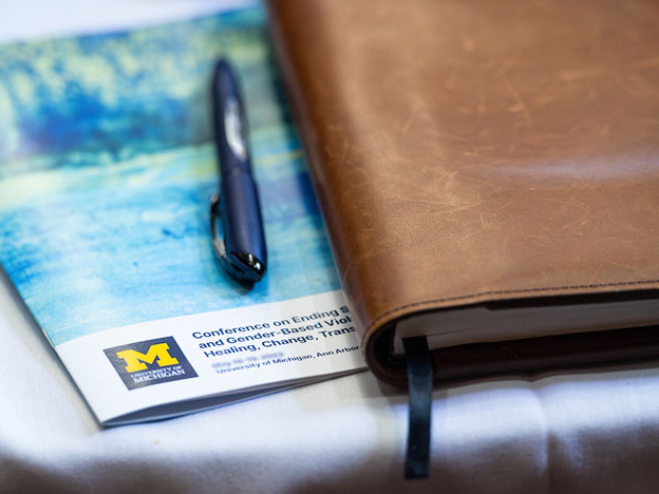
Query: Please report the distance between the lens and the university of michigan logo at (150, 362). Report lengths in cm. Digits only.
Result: 47.0
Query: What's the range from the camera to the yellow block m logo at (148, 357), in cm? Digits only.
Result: 47.1
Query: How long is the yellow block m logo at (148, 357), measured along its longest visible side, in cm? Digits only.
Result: 2.3
